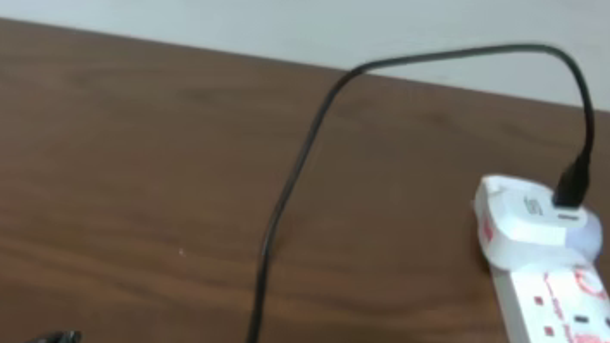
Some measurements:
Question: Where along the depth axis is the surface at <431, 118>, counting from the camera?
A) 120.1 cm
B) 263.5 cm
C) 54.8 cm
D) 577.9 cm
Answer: C)

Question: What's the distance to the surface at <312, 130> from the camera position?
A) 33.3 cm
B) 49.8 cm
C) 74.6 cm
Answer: B)

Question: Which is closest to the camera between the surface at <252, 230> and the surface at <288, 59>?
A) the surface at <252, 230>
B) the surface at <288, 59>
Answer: A)

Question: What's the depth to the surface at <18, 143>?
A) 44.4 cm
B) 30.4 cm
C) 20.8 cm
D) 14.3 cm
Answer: A)

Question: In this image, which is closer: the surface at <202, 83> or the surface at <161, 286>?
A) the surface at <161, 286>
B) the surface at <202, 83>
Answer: A)

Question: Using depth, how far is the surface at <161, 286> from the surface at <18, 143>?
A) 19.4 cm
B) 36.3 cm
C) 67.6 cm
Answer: A)

